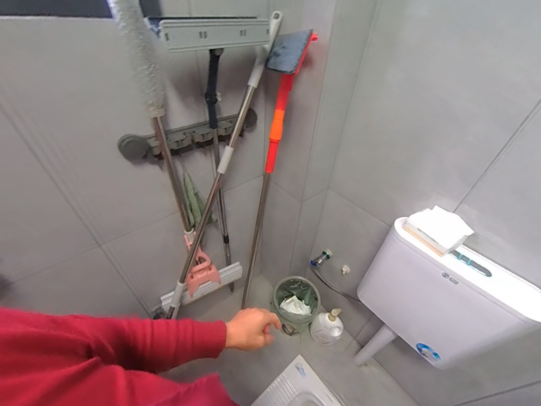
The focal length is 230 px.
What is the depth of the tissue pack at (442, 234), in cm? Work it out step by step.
Endpoints: (415, 212), (459, 245)
Physical size ≈ 14.9 cm
Size in pixels = sqrt((459 - 415)^2 + (245 - 212)^2) = 55 px
Distance from the camera = focal length * physical size / size in pixels = 230 * 14.9 / 55 = 62.3 cm
